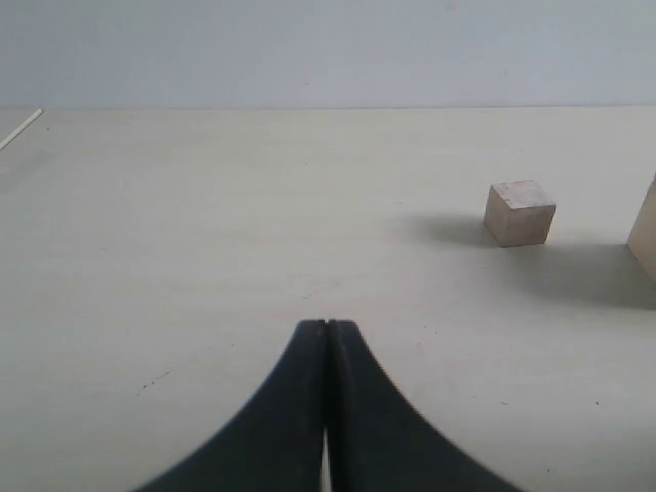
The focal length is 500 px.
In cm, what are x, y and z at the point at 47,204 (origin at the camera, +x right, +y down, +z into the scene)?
(-26.7, -1.8, 48.8)

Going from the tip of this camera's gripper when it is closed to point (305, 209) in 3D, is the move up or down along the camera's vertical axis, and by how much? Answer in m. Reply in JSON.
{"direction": "up", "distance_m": 0.045}

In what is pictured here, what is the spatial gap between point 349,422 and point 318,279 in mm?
321

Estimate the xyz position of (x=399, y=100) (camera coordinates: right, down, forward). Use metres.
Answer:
(0.096, -0.161, 0.663)

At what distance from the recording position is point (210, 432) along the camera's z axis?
293mm

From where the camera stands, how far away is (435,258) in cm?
41.7

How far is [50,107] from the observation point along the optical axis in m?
0.668

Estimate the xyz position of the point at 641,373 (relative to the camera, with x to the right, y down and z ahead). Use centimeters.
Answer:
(20.0, 9.6, 32.4)

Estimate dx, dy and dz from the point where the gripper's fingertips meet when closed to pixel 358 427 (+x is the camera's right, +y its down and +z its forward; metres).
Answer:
(0.003, -0.002, -0.046)

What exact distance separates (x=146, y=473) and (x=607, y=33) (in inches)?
25.99

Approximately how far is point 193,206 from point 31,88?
1.114 ft

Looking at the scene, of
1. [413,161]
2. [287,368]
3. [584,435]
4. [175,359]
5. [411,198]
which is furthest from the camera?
[413,161]

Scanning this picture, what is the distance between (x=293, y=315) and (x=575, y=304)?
0.678ft

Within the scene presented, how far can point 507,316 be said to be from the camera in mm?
364

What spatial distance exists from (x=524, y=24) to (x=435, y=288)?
1.285ft

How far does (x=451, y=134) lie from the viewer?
60.2 centimetres

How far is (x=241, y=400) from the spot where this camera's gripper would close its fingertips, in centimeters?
21.1

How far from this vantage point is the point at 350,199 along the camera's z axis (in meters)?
0.491

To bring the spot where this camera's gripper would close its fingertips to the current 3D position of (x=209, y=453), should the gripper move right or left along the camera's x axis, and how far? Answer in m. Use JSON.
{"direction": "left", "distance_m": 0.017}

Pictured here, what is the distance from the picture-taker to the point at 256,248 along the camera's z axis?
1.410 feet

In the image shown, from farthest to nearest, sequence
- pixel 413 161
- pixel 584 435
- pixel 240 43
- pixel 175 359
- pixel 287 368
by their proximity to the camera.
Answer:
pixel 240 43 > pixel 413 161 > pixel 175 359 > pixel 584 435 > pixel 287 368

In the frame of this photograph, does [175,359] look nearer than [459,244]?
Yes

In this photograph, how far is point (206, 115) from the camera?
0.653m

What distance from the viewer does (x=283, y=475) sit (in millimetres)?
61

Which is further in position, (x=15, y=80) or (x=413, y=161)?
(x=15, y=80)

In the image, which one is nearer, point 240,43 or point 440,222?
point 440,222

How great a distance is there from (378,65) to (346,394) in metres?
0.598
